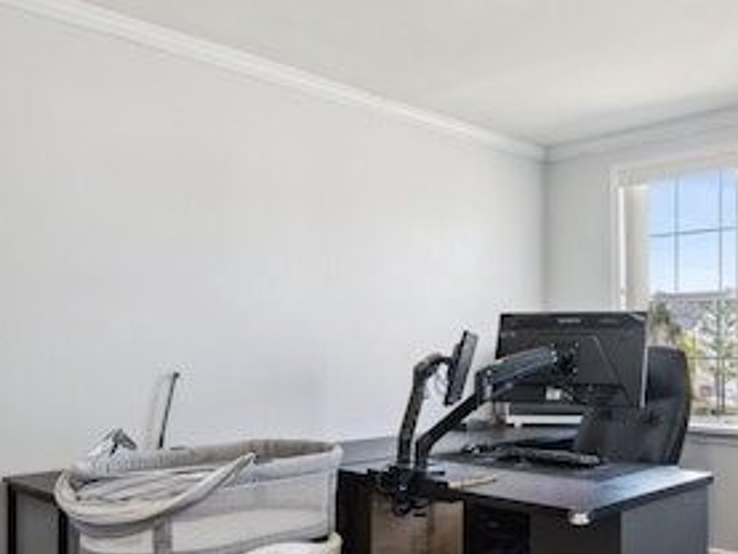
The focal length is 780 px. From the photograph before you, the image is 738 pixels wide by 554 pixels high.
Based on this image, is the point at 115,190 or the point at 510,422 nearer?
the point at 115,190

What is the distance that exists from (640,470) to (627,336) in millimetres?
560

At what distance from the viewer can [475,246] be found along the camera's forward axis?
4751mm

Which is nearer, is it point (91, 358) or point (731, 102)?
point (91, 358)

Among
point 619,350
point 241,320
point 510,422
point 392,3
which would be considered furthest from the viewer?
point 510,422

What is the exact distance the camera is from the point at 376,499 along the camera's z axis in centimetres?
349

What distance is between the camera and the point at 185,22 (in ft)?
11.4

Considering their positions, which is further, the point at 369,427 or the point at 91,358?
the point at 369,427

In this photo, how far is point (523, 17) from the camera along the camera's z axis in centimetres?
318

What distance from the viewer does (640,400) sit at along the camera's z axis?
2581 mm

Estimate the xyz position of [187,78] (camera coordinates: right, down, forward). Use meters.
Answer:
(-0.73, -0.84, 3.66)

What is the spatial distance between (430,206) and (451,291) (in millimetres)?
508

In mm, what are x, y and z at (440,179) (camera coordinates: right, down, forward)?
(448, -560, 4608)

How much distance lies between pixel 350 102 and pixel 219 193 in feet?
3.00

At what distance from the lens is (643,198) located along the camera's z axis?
15.3 ft

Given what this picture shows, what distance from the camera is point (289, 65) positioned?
392 cm

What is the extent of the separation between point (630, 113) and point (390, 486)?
269cm

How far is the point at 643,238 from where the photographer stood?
4.64 meters

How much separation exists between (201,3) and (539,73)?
5.03 feet

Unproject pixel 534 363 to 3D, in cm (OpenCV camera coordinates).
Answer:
(59, 30, 268)

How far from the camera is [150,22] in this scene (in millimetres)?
3515

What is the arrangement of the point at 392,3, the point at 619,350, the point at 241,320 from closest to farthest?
1. the point at 619,350
2. the point at 392,3
3. the point at 241,320

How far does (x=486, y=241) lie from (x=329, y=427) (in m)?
1.57
